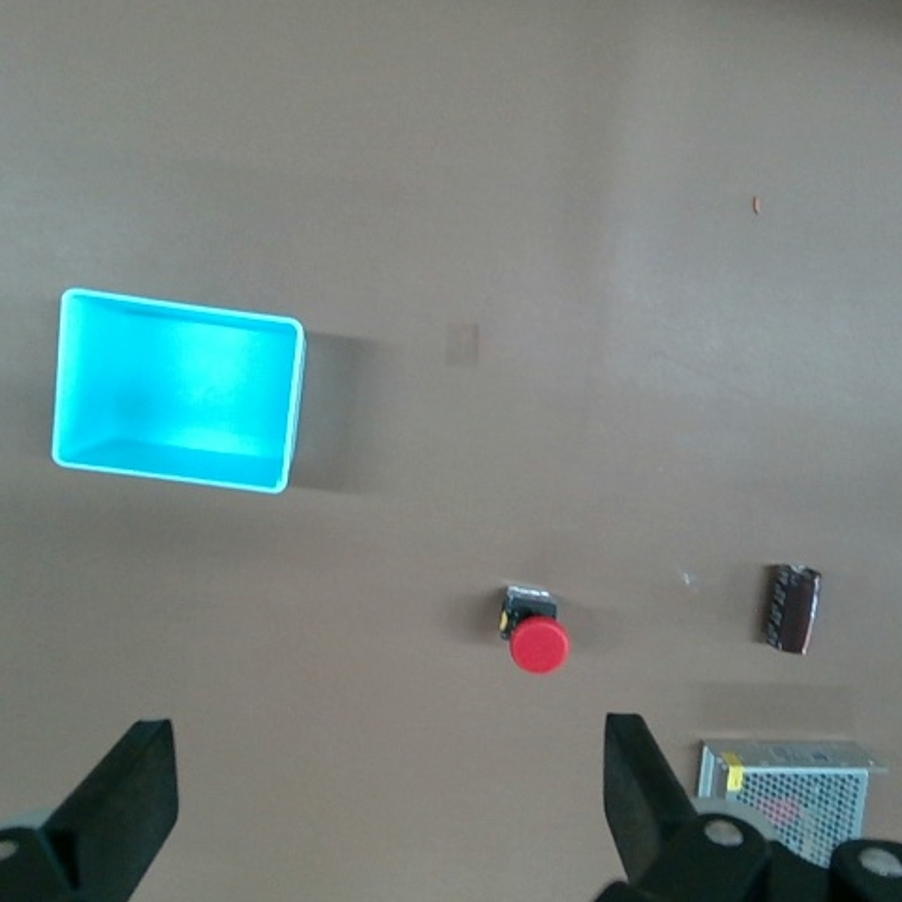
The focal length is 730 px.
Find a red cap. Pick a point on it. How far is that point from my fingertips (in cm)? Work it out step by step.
Where the fingertips would meet: at (394, 734), depth ≈ 16.4 cm
Red cap: at (540, 643), depth ≈ 47.4 cm
Ahead = object depth - fingertip depth = 47.4 - 16.4 = 31.0 cm
Right of the fingertips ≈ 7.6 cm
Down from the fingertips ≈ 5.8 cm
Straight-line distance = √(ahead² + right² + down²) = √(31.0² + 7.6² + 5.8²) = 32.4 cm
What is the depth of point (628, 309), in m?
0.52
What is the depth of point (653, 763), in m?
0.13
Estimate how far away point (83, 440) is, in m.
0.47
